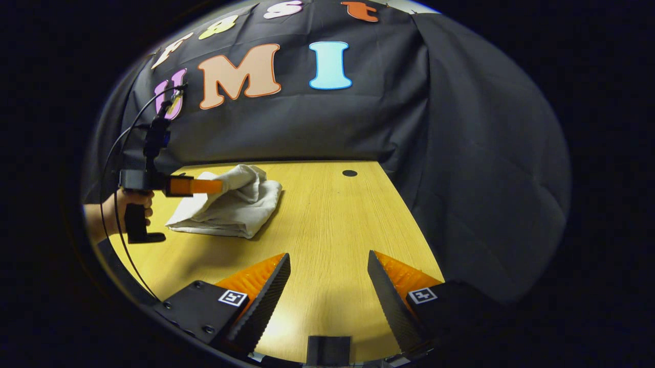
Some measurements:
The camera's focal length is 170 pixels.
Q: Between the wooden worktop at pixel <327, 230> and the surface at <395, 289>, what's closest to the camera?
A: The surface at <395, 289> is nearer.
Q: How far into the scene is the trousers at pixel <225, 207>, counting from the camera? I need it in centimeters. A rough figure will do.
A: It's 33 centimeters away.
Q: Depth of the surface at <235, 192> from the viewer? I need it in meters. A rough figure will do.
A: Close to 0.36 meters.
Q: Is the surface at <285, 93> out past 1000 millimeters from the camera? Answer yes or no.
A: No.
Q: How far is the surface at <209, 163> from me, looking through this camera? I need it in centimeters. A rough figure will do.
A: About 69 centimeters.
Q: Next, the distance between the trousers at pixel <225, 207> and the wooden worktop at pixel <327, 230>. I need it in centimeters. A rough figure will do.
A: roughly 25 centimeters
